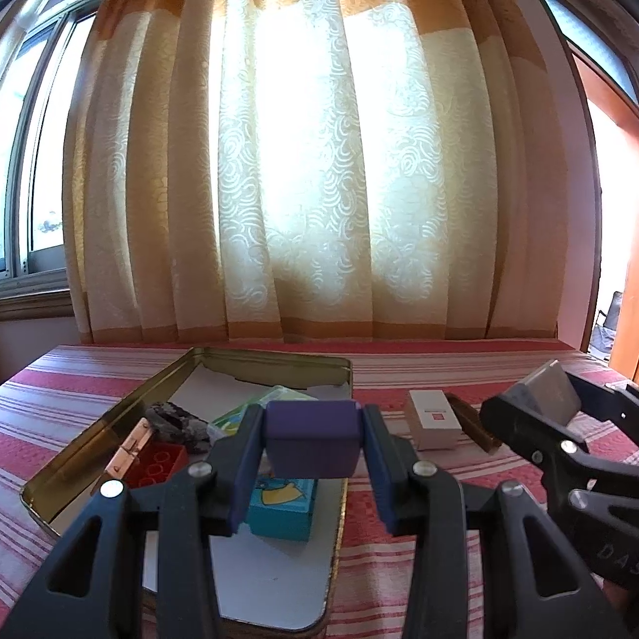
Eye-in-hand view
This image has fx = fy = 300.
Query: How far should the gold tin tray at <81, 462> move left/right, up/down and forward/back, in the camera's frame, to reach where the teal block at <280, 504> is? Use centimetres. Count right and up and forward as positive.
Result: [15.9, -0.1, -0.9]
Query: Is the purple block at <313, 440> wider than a width of 2.1 centimetres?
Result: Yes
Query: To end up at the purple block at <313, 440>, should the gold tin tray at <81, 462> be nudged left or right?
Result: right
Query: Which horizontal direction in the frame leads the small white box at <433, 424> to the teal block at <280, 504>?
Result: left
Query: Look at the purple block at <313, 440>. Is the gold tin tray at <81, 462> closer to the camera than that, or farther?
Result: farther
Query: The small white box at <433, 424> is fixed. To meet it, should the purple block at <313, 440> go farther from the camera or closer to the camera? Reply with one of those two words.
Result: farther
